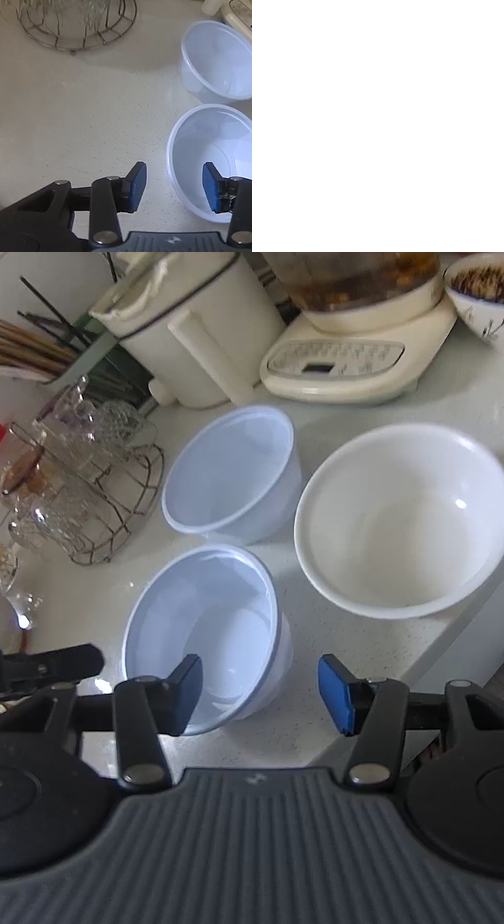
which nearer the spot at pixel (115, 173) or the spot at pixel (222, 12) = spot at pixel (115, 173)
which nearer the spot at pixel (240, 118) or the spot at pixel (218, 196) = spot at pixel (218, 196)
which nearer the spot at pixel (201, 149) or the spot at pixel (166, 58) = spot at pixel (201, 149)
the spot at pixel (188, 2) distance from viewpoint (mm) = 345
